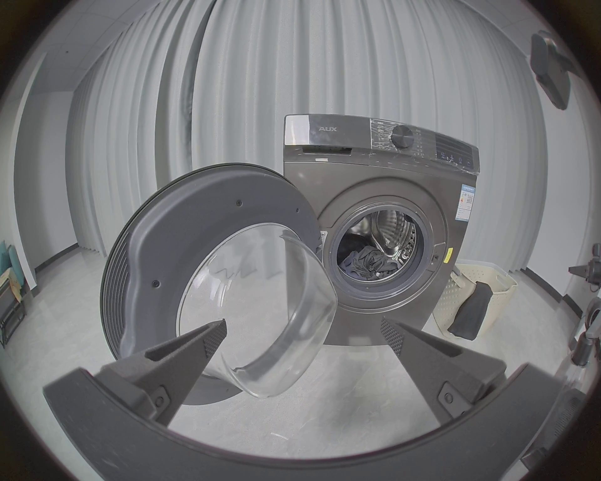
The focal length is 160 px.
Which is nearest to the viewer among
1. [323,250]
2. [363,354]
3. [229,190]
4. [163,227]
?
[163,227]

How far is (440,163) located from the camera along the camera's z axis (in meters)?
0.33

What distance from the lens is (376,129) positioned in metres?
0.33

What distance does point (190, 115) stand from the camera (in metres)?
0.75

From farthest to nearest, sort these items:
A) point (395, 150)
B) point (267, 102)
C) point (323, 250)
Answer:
1. point (267, 102)
2. point (323, 250)
3. point (395, 150)

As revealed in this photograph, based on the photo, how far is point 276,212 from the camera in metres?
0.25

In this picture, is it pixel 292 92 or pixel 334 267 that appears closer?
pixel 334 267

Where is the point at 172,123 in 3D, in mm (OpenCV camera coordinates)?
(-797, -726, 709)

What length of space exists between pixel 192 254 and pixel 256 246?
0.09m

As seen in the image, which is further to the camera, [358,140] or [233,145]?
[233,145]

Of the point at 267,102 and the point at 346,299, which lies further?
the point at 267,102

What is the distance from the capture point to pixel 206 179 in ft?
0.52

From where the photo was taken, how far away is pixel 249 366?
27.6cm

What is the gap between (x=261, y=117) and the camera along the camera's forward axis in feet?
2.53

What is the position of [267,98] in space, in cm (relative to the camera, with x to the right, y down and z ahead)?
(-18.3, -79.0, 72.6)

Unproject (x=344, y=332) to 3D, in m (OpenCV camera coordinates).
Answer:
(0.180, 0.377, 0.592)

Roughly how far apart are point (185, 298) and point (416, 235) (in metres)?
0.64

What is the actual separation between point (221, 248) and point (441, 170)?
0.55m

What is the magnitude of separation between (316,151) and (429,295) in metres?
0.62

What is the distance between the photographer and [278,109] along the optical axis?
29.71 inches

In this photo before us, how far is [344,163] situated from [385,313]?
0.54 metres

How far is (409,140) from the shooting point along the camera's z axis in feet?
1.03

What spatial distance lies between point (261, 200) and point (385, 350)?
806mm
